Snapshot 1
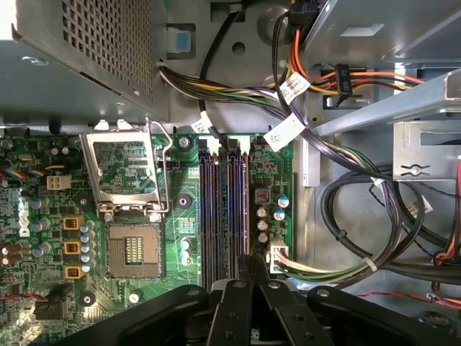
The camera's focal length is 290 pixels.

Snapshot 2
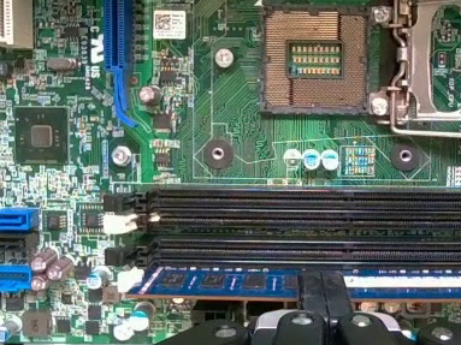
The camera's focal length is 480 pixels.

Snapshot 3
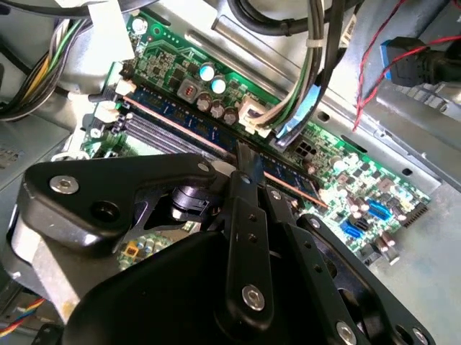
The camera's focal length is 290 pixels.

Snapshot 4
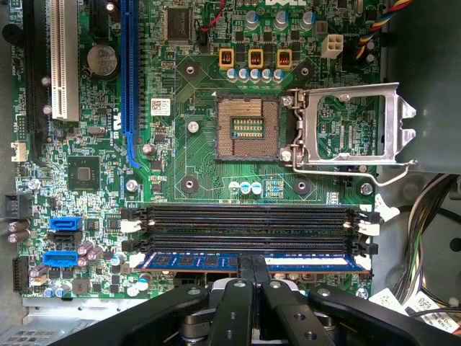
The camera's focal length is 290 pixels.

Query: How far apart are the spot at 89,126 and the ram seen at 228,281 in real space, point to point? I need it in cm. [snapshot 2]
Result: ~8.3cm
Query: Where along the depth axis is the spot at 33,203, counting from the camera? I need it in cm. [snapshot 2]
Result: ~20.6cm
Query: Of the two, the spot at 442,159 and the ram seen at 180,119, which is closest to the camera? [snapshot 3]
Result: The spot at 442,159
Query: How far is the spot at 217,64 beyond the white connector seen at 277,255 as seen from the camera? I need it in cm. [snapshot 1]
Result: ~2.8cm
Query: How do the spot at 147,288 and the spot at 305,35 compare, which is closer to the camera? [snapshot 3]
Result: The spot at 147,288
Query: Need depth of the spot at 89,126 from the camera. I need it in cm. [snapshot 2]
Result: ~19.9cm
